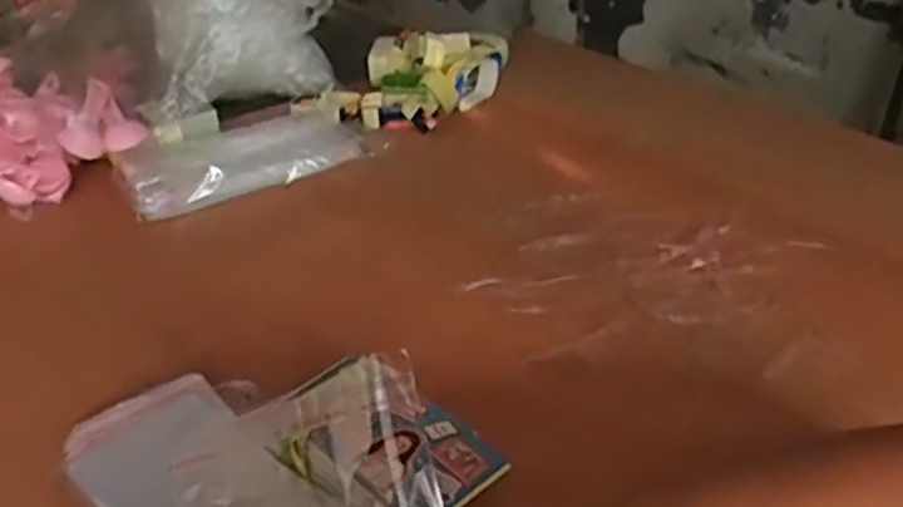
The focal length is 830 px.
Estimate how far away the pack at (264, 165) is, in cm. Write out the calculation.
Edges: (133, 205), (380, 133)
Real span ~ 23.2 cm
Apparent span = sqrt((380 - 133)**2 + (205 - 133)**2) = 257 px
Distance = focal length * real span / apparent span = 830 * 23.2 / 257 = 74.9 cm
